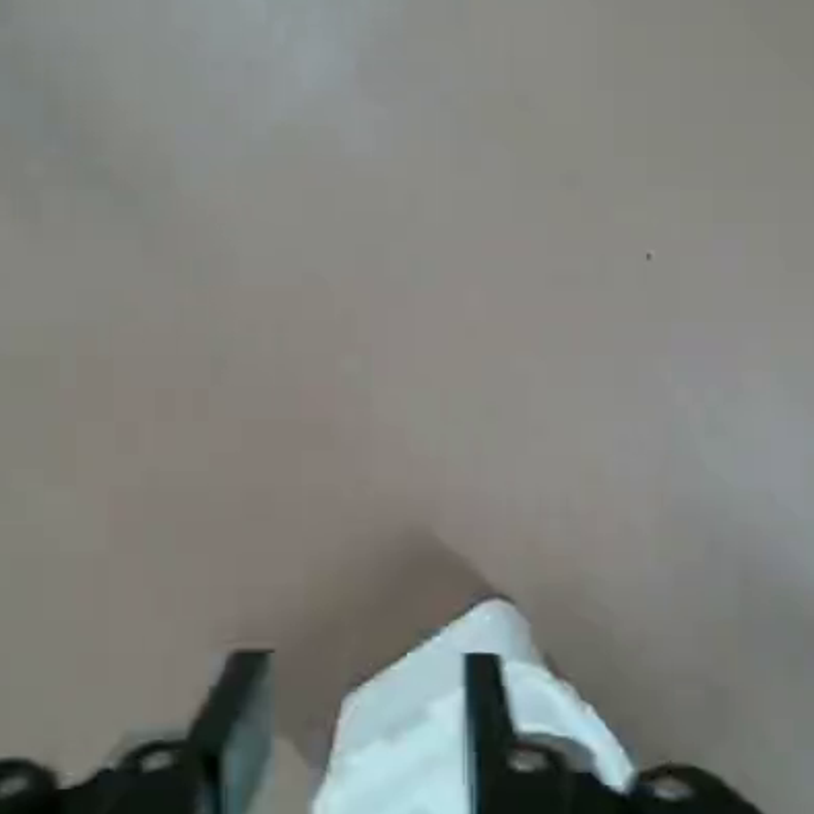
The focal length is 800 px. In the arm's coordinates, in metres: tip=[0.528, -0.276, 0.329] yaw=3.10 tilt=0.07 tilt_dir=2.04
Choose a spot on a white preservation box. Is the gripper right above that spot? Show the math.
White preservation box: pixel (391, 812)
Spot straight below the gripper: (386, 413)
Error right in the image ≈ 0.001 m
Error up in the image ≈ -0.177 m
Image right, in the arm's axes = (cos(yaw), sin(yaw)) = (cos(3.10), sin(3.10)) = (-0.999, 0.042)
Image up, in the arm's axes = (-sin(yaw), cos(yaw)) = (-0.042, -0.999)
Move = error right × image right + error up × image up = 0.001 × (-0.999, 0.042) + (-0.177) × (-0.042, -0.999) = (0.006, 0.177) m
New position = tip + move = (0.528, -0.276) + (0.006, 0.177) = (0.534, -0.099) m
Length of the move = √(0.006² + 0.177²) = 0.177 m
Lined up (within 0.02 m)? 0.177 ≥ 0.02, so no
